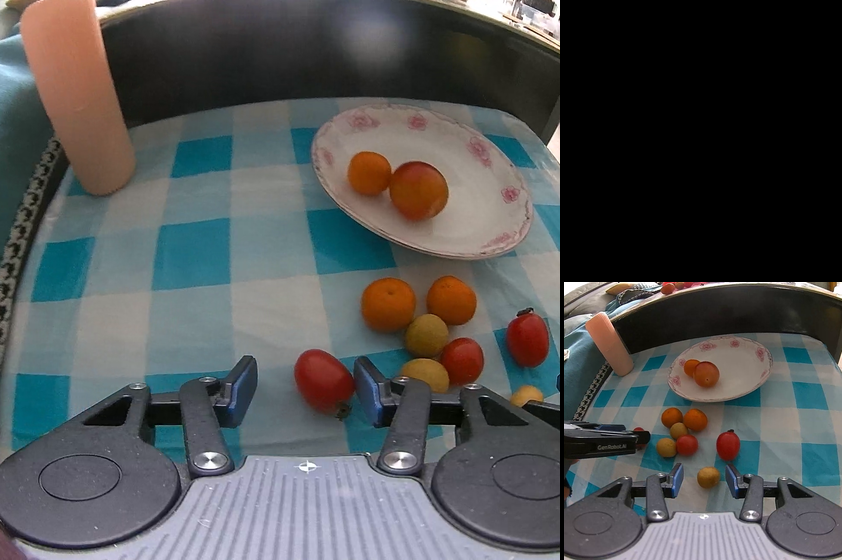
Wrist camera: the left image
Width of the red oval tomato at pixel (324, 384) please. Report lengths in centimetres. ~3.0 cm
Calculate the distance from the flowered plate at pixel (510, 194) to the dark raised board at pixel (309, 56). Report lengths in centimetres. ~23.3 cm
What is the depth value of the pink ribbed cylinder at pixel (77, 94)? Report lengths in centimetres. ~15.3 cm
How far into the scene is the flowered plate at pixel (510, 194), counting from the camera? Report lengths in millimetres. ~226 mm
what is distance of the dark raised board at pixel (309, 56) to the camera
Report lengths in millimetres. ~261 mm
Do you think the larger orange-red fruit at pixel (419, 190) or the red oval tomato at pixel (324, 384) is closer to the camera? The red oval tomato
